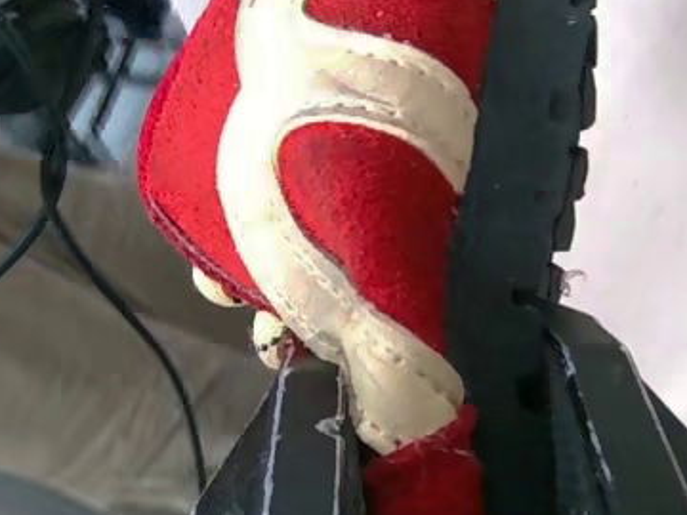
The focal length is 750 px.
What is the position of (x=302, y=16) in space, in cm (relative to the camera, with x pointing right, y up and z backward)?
(-0.5, 2.7, -8.4)

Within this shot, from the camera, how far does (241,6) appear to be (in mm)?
90

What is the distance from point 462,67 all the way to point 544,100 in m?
0.011

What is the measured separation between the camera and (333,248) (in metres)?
0.073

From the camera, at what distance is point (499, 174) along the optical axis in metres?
0.083

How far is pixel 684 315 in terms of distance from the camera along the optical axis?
0.177 meters

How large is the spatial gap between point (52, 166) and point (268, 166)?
304mm

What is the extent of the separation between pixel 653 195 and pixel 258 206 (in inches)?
5.63

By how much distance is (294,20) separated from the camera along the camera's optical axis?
0.084 metres

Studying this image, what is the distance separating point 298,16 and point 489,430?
50 mm

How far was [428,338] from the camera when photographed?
0.071m

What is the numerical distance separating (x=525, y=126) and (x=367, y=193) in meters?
0.024

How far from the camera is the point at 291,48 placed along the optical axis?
8.3 cm

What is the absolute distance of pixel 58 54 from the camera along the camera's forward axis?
318 millimetres

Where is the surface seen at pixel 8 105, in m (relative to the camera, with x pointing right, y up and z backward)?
(-0.141, 0.064, -0.317)

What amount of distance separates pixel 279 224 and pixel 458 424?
2.8 cm

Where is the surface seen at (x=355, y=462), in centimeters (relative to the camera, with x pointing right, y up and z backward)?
(0.1, -1.8, -6.6)

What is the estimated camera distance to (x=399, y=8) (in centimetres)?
8.3
